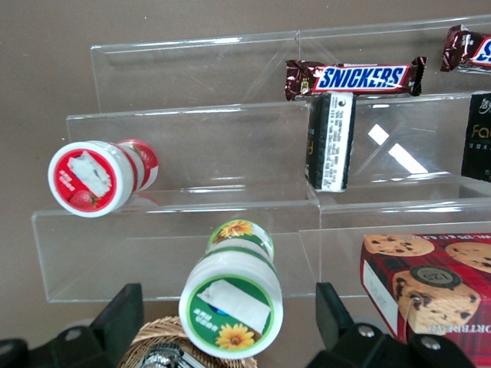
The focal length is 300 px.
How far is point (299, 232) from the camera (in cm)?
23.0
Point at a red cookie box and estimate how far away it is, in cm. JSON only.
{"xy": [430, 287], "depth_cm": 15.4}
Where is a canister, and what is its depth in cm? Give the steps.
Position in the image: (232, 300)
Opposite edges: (183, 289), (281, 289)
Apparent size = 281 - 183 = 98 px
Real size: about 5.0 cm
Depth = focal length * real size / apparent size = 300 * 5.0 / 98 = 15.3 cm
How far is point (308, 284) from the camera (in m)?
0.237
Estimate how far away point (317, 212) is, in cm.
22.7
